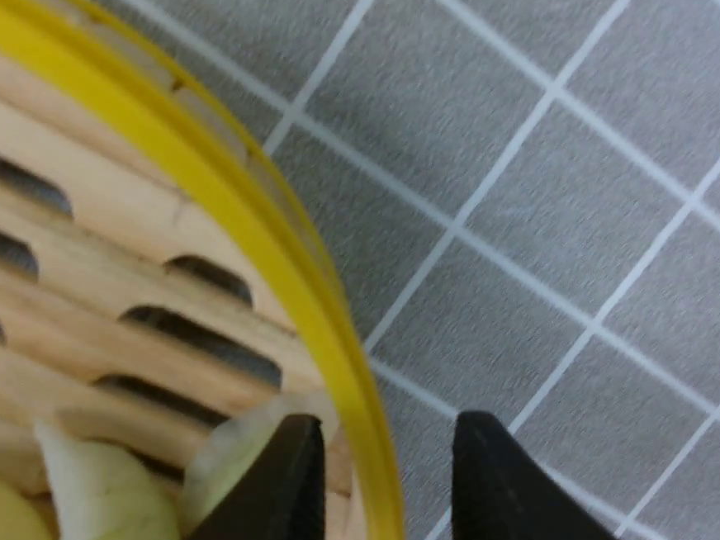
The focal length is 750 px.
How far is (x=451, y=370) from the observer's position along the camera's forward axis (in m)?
0.191

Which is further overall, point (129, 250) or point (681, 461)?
point (681, 461)

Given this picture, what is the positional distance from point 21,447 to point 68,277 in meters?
0.038

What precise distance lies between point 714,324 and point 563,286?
46 millimetres

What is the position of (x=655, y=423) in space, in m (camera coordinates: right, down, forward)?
(0.081, 0.042, 0.206)

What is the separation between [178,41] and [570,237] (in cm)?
10.3

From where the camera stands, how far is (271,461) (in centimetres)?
9.8

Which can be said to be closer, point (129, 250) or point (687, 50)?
point (129, 250)

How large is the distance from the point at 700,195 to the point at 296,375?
11.2 centimetres

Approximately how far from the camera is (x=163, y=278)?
14.8 cm

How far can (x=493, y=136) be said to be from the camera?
6.92 inches

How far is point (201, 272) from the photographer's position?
6.10 inches

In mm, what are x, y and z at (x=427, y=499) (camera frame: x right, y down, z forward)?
(18, 61, 200)

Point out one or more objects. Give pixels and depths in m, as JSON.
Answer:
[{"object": "steamer", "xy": [93, 220], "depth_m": 0.143}]

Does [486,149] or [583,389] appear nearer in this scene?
[486,149]

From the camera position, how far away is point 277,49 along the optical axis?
0.162 meters

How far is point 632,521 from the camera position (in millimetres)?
214

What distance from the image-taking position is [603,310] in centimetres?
19.3
